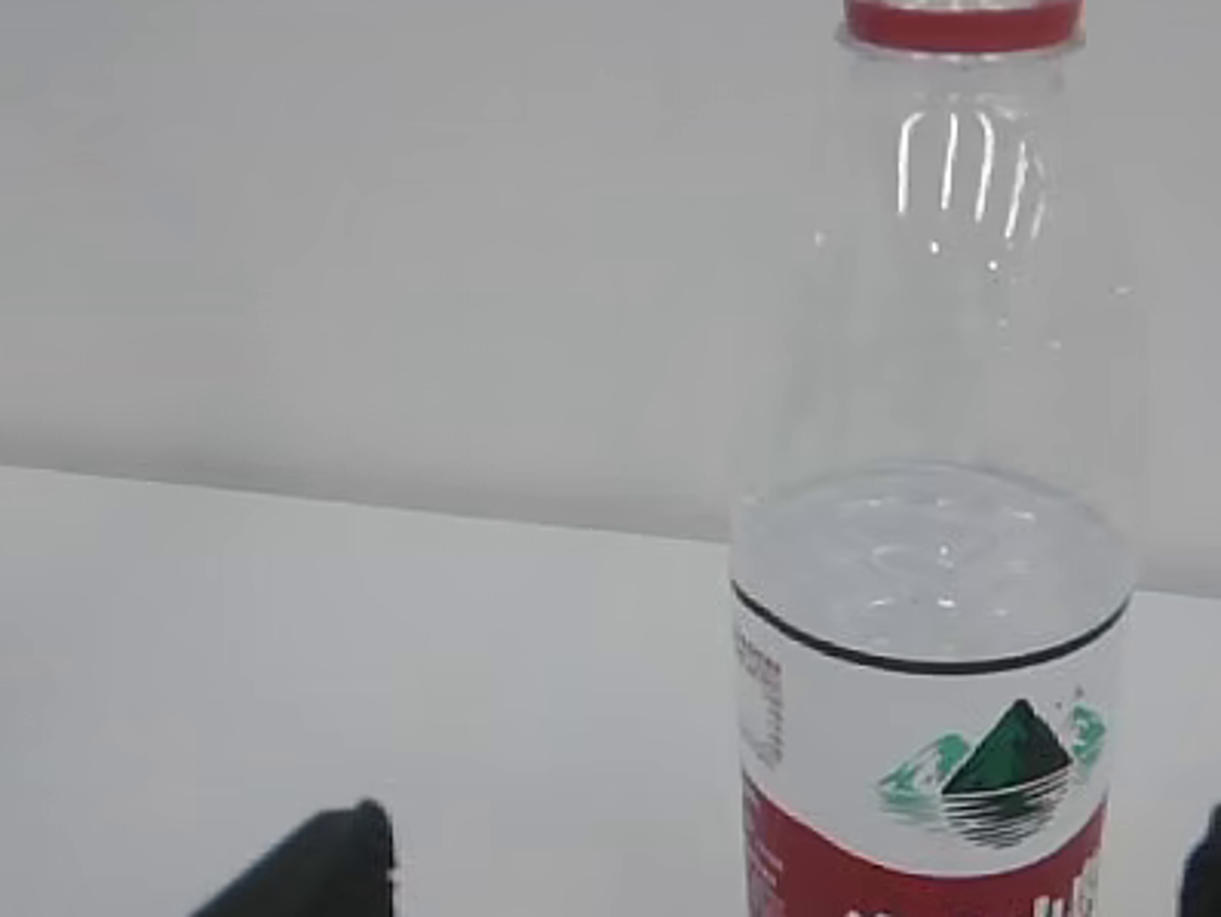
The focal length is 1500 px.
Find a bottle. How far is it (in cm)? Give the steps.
Position in the image: (931, 529)
Endpoints: (733, 536), (1134, 558)
Size in the image = sqrt((1134 - 733)**2 + (558 - 536)**2) = 402 px
Actual size ~ 6.2 cm
Depth = focal length * actual size / size in the image = 1500 * 6.2 / 402 = 23.1 cm
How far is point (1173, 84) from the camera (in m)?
0.418
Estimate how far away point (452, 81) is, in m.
0.466
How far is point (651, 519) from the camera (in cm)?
53.5
